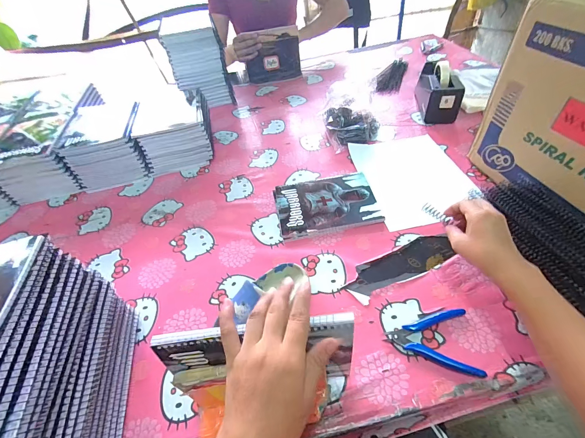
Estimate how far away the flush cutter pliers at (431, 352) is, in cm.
39.7
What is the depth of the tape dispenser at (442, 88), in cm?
77.8
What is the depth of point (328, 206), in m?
0.583
